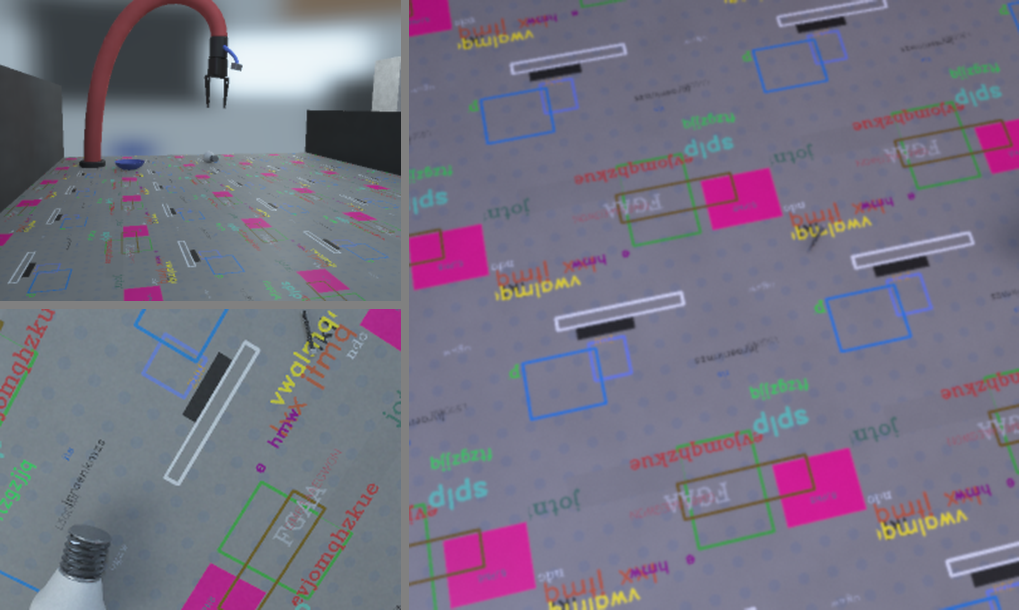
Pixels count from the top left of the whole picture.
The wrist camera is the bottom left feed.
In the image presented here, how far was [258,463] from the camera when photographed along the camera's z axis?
0.354 m

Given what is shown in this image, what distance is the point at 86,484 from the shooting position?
13.45 inches

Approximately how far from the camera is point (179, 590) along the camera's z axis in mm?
363

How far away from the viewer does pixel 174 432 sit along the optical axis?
34.3 centimetres

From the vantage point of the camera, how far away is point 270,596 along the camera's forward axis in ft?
1.222

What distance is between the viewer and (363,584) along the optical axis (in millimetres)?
380
